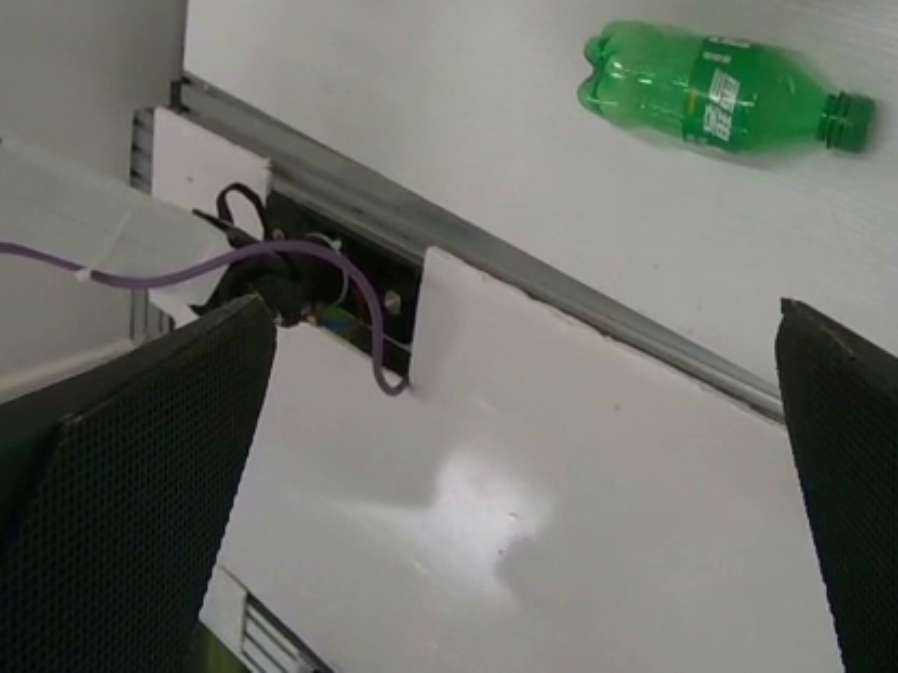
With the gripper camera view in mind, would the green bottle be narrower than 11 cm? yep
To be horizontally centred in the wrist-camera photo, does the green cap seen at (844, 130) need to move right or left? left
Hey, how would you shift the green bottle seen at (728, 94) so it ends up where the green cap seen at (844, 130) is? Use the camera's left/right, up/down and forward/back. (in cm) right 6.2, down 1.9, forward 0.0
